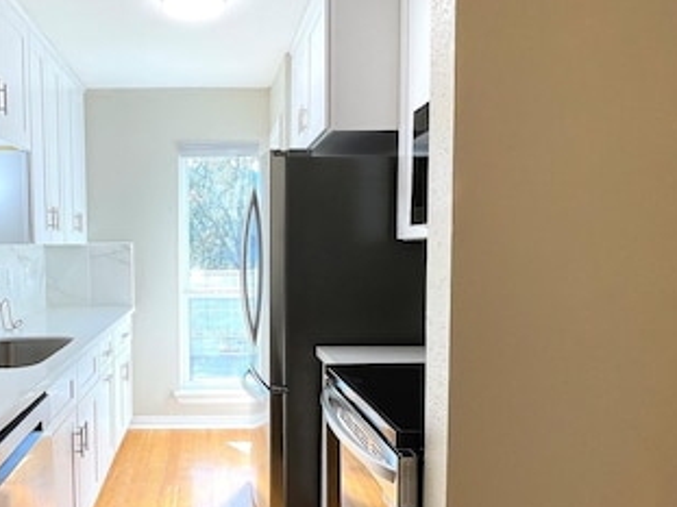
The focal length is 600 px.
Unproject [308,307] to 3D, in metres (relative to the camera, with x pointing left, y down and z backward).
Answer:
(0.15, 0.23, -2.56)

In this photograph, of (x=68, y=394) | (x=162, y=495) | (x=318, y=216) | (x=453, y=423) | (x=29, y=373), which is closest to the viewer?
(x=453, y=423)

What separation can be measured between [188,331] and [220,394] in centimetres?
51

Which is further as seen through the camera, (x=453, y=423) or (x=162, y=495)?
(x=162, y=495)

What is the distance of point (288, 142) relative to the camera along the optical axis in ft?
11.2

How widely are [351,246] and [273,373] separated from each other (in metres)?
0.64

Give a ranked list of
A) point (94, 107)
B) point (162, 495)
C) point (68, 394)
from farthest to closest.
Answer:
point (94, 107)
point (162, 495)
point (68, 394)

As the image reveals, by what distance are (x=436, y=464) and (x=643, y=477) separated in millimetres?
370

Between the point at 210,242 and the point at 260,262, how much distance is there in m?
1.57

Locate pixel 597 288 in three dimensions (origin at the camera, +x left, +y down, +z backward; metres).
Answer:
(-0.45, 0.07, -1.23)

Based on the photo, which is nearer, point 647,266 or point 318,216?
point 647,266

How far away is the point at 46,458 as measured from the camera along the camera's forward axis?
168 centimetres

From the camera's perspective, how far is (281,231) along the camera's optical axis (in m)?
2.55

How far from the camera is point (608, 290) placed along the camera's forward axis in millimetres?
1233

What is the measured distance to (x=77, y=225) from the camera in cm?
361

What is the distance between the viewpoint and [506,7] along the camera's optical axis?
1175mm

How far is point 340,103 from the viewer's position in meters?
2.43

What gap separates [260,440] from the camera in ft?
9.05

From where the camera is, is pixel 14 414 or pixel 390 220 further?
pixel 390 220

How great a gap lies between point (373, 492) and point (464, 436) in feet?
1.44

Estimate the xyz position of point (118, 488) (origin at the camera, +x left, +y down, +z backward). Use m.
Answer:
(1.21, 1.30, -3.06)

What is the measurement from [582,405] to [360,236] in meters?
1.48

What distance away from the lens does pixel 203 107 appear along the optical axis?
4173mm
